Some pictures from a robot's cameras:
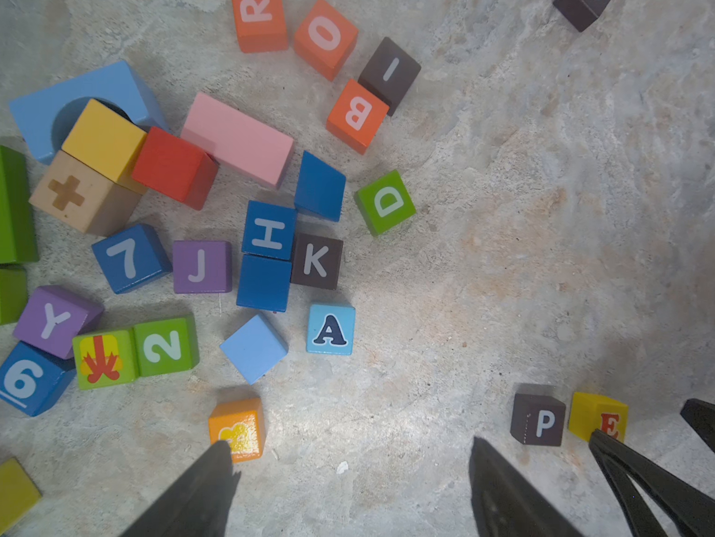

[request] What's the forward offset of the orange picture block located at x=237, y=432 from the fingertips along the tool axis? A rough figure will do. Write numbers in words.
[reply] sixty millimetres
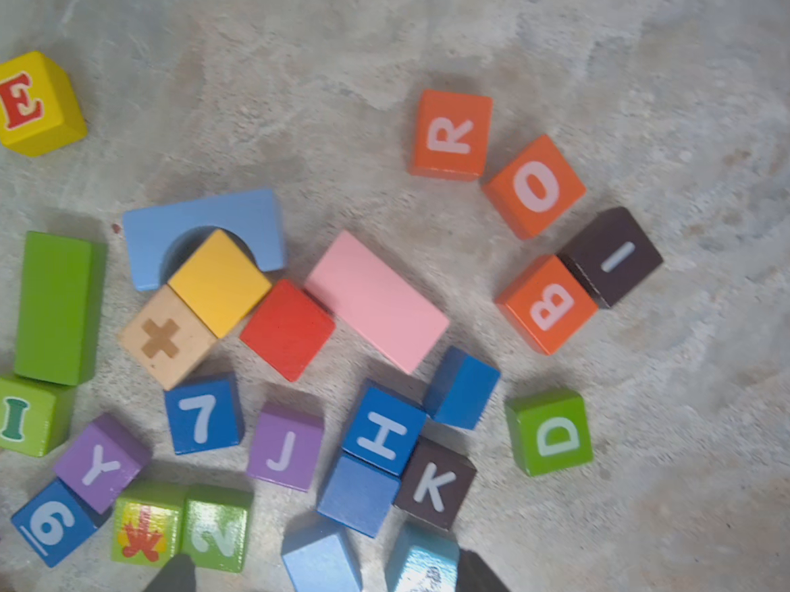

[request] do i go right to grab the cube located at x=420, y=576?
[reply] yes
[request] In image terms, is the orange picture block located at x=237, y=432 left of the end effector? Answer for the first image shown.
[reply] yes
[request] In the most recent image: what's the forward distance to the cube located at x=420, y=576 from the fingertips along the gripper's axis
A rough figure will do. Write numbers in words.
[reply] sixty-five millimetres
